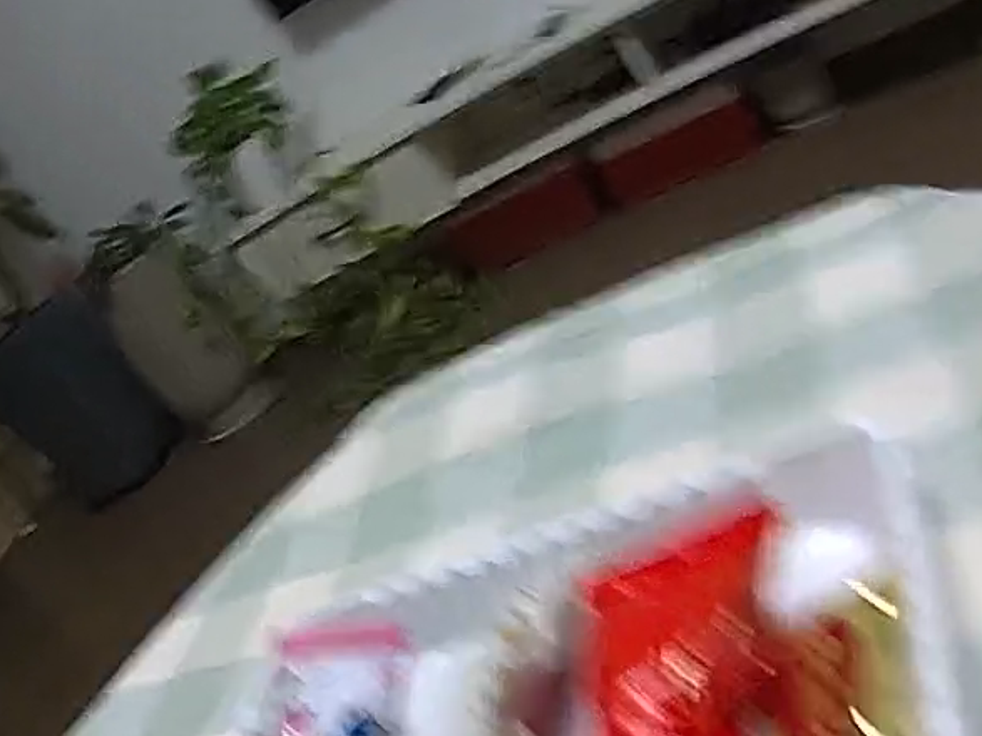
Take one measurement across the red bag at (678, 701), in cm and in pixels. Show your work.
True size ≈ 4.7 cm
Edges: (596, 709), (765, 693)
Apparent size = √((765 − 596)² + (709 − 693)²) = 170 px
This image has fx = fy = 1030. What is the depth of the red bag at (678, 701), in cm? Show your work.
Depth = focal length × true size / apparent size = 1030 × 4.7 / 170 = 28.5 cm
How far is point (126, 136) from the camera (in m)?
2.413
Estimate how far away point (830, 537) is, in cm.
34.0
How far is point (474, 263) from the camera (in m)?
2.273
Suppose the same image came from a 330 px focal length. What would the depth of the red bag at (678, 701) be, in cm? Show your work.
Depth = focal length × true size / apparent size = 330 × 4.7 / 170 = 9.1 cm
